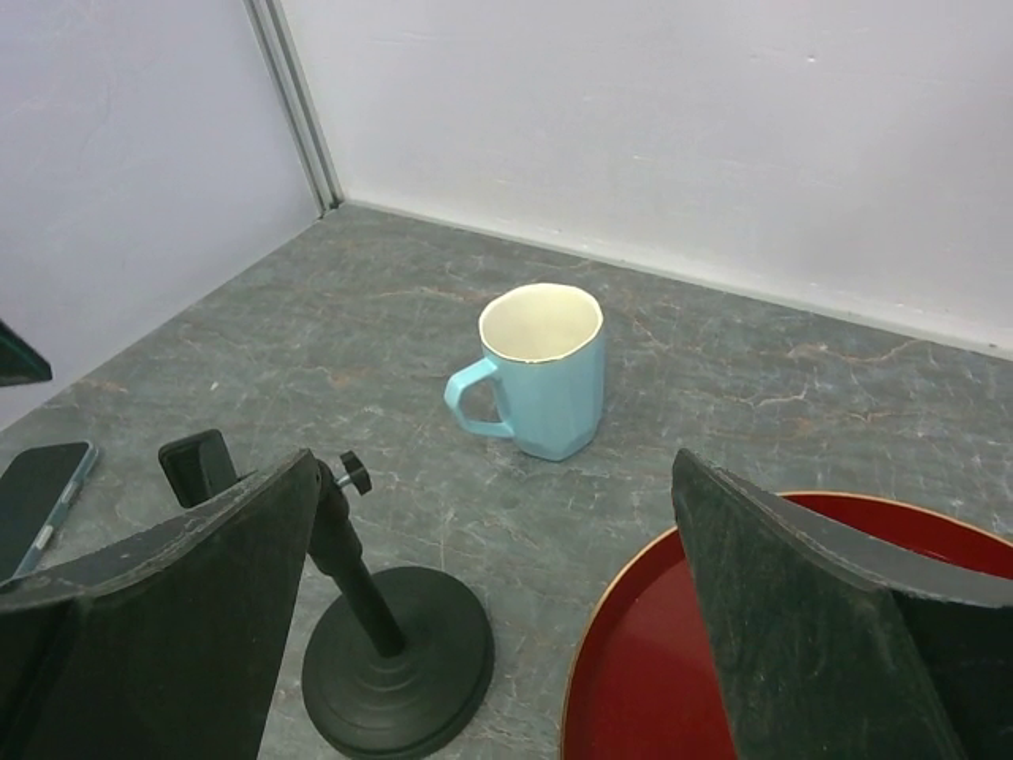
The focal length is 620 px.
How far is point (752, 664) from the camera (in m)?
0.104
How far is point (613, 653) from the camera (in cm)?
34.8
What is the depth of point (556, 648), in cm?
36.0
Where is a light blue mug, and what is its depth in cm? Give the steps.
Pixel: (543, 339)
Opposite edges: (510, 437), (566, 285)
Span in pixels = √((566 - 510)² + (437 - 285)²) = 162 px
Physical span ≈ 11.3 cm
Distance from the camera = focal length · physical span / span in pixels = 620 · 11.3 / 162 = 43.2 cm
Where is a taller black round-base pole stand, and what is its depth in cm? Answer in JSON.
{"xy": [399, 653], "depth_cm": 35.0}
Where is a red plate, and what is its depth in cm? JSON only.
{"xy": [641, 695], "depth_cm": 33.1}
